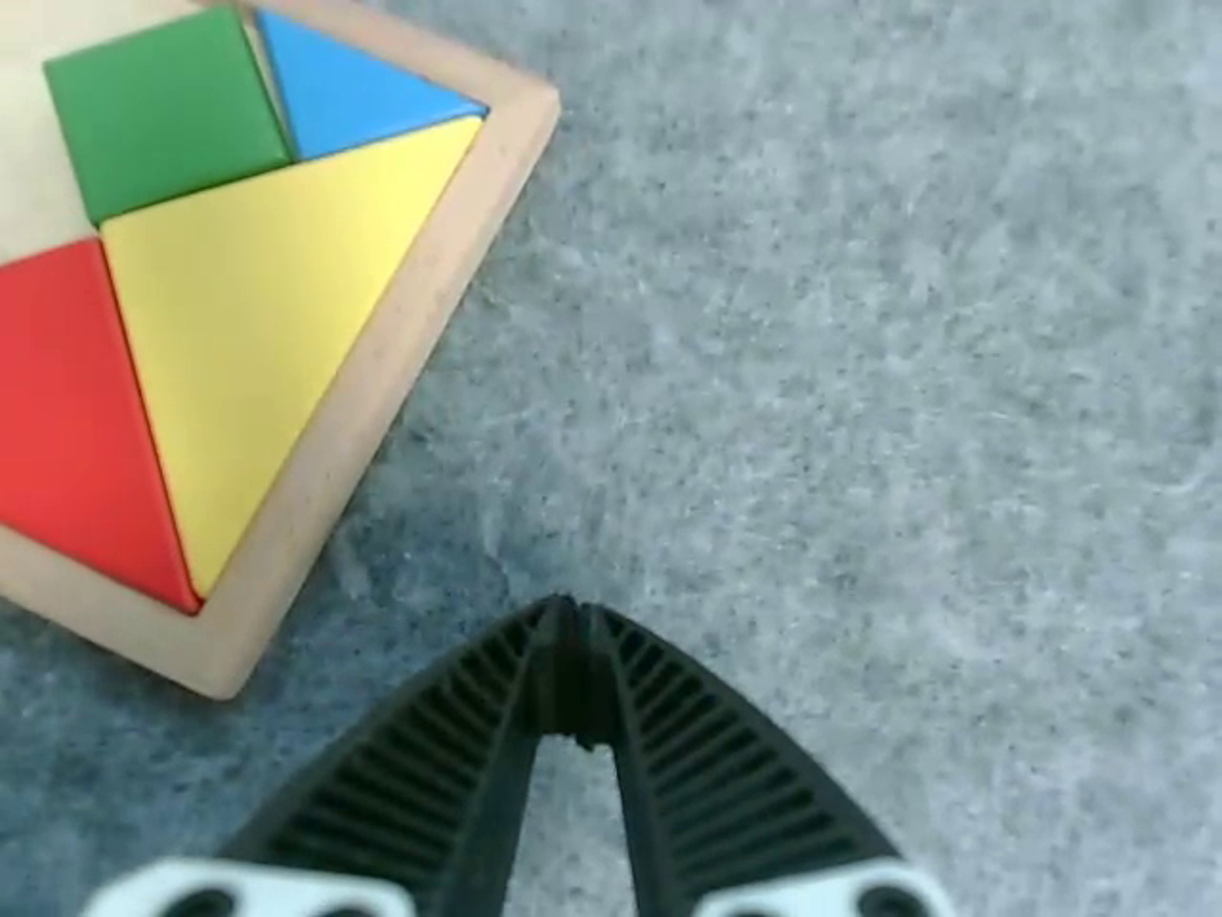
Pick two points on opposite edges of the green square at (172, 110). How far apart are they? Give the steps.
True span ≈ 3.5 cm
Endpoints: (67, 144), (262, 82)
Span in pixels = √((262 − 67)² + (144 − 82)²) = 205 px
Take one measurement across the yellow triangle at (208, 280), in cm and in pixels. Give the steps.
True span ≈ 4.7 cm
Endpoints: (107, 222), (342, 358)
Span in pixels = √((342 − 107)² + (358 − 222)²) = 272 px
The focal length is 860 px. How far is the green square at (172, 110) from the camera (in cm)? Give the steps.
Distance = focal length × true span / span in pixels = 860 × 3.5 / 205 = 14.7 cm
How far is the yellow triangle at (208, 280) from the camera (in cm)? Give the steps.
Distance = focal length × true span / span in pixels = 860 × 4.7 / 272 = 14.9 cm
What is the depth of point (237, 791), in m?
0.134
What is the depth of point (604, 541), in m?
0.146
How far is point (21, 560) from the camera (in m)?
0.133
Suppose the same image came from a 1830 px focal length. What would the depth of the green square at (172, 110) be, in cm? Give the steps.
Distance = focal length × true span / span in pixels = 1830 × 3.5 / 205 = 31.2 cm
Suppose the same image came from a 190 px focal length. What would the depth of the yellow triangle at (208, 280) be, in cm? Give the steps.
Distance = focal length × true span / span in pixels = 190 × 4.7 / 272 = 3.3 cm
